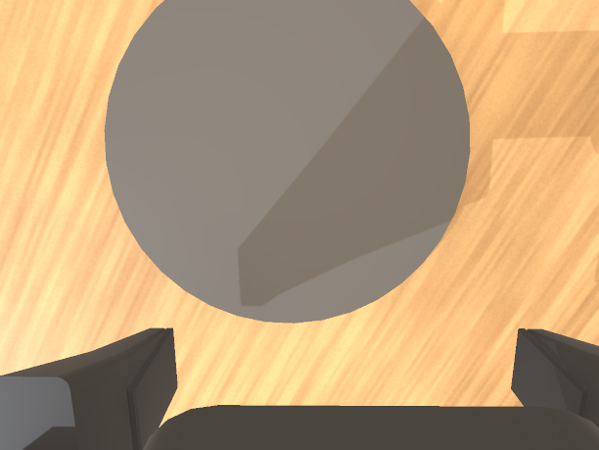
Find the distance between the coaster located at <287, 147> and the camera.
The picture puts the coaster located at <287, 147> at a depth of 12.7 cm.
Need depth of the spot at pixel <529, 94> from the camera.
The spot at pixel <529, 94> sits 12.8 cm from the camera.
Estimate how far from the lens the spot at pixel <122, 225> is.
In camera coordinates, the spot at pixel <122, 225> has a depth of 13.6 cm.
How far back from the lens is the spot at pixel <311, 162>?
Looking through the camera, the spot at pixel <311, 162> is about 12.8 cm away.
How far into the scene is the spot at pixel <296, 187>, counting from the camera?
From the look of it, the spot at pixel <296, 187> is 13.0 cm from the camera.
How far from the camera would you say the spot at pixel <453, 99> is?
The range from the camera to the spot at pixel <453, 99> is 12.4 cm.
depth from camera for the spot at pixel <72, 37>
The picture puts the spot at pixel <72, 37> at a depth of 12.3 cm.
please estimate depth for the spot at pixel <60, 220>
From the lens, the spot at pixel <60, 220> is about 13.5 cm away.
